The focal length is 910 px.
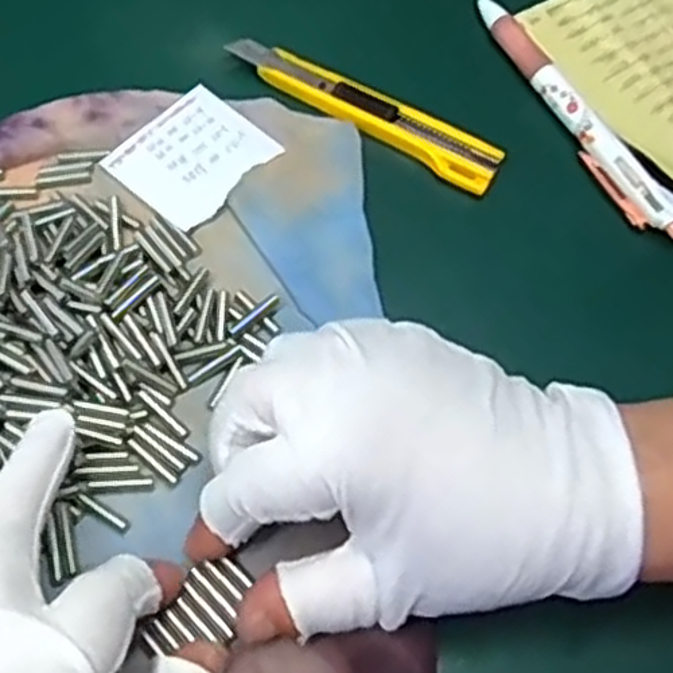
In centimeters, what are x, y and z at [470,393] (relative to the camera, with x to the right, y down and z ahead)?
(3.9, 1.6, 28.2)

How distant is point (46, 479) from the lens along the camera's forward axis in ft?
0.896

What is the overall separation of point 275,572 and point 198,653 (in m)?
0.033

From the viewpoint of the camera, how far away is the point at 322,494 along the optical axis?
269mm

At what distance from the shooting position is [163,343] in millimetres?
334

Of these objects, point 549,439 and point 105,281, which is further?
point 105,281

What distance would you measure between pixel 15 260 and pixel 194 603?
0.464ft

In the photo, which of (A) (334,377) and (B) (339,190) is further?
(B) (339,190)

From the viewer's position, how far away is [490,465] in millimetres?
270

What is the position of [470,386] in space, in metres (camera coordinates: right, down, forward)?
(0.039, 0.014, 0.284)

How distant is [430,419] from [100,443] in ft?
0.388

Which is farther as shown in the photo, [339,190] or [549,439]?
[339,190]

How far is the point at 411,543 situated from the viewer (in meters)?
0.270

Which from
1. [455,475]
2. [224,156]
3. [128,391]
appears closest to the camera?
[455,475]

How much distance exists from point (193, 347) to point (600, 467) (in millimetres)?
145

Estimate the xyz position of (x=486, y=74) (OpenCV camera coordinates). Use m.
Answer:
(0.069, -0.124, 0.430)

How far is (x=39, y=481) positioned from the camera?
0.892 ft

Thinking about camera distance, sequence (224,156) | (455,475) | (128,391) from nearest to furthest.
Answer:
(455,475) → (128,391) → (224,156)

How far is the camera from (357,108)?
392mm

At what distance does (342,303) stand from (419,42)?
170mm

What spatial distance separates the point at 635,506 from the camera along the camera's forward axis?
27.9 centimetres

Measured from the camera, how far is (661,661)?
31.4 cm
